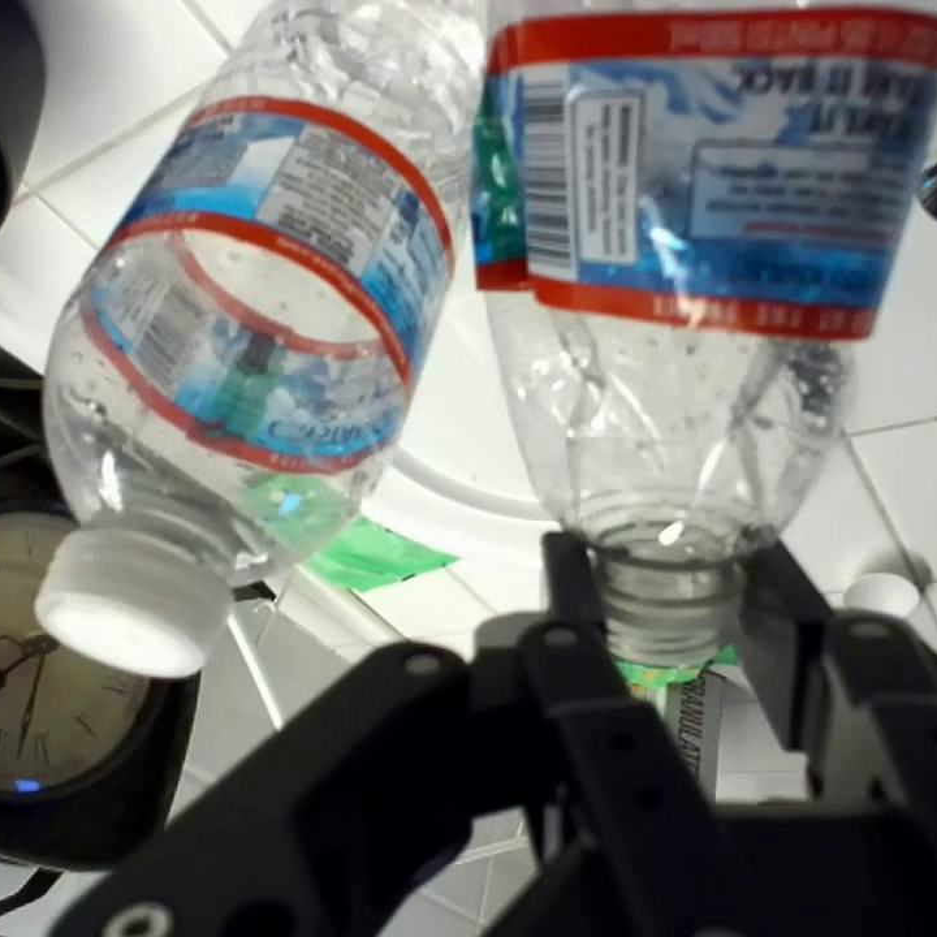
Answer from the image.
Operator: How far should the jaws open to grab the white cap at (130,603)? Measure in mm. Format: JSON
Robot: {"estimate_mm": 27}
Operator: Find the distance between the bottle at (246,323) and the camera. Measure in mm. Format: JSON
Robot: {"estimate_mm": 158}
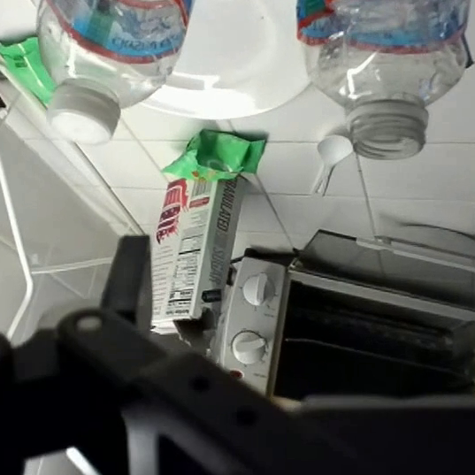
Operator: Find the distance between the white cap at (81,108) and the camera. Measure in mm. Format: JSON
Robot: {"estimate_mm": 254}
